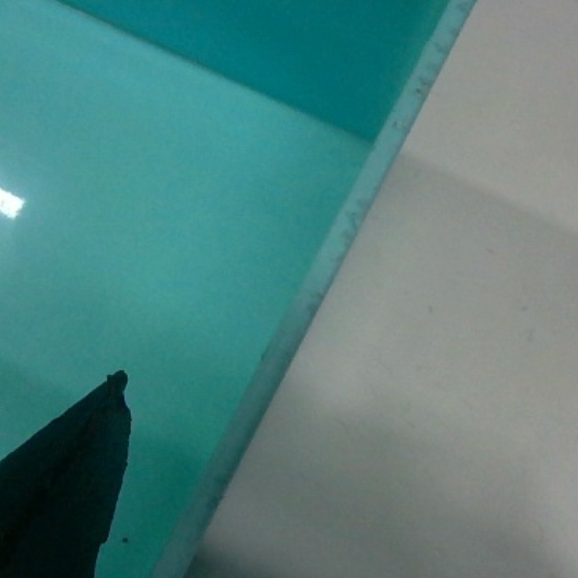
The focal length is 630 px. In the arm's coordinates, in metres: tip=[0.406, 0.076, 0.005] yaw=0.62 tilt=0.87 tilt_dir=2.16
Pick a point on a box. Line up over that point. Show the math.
Box: at (355, 221)
Going straight down, the gripper lands at: (357, 441)
Offset right in the picture ≈ -0.007 m
Offset up in the picture ≈ 0.025 m
Picture right, in the arm's axes = (cos(yaw), sin(yaw)) = (cos(0.62), sin(0.62)) = (0.814, 0.581)
Picture up, in the arm's axes = (-sin(yaw), cos(yaw)) = (-0.581, 0.814)
Move = offset right × picture right + offset up × picture up = -0.007 × (0.814, 0.581) + 0.025 × (-0.581, 0.814) = (-0.020, 0.016) m
New position = tip + move = (0.406, 0.076) + (-0.020, 0.016) = (0.386, 0.092) m
Distance to move = √((-0.020)² + 0.016²) = 0.026 m
Lined up before moving (within 0.02 m)? 0.026 ≥ 0.02, so no
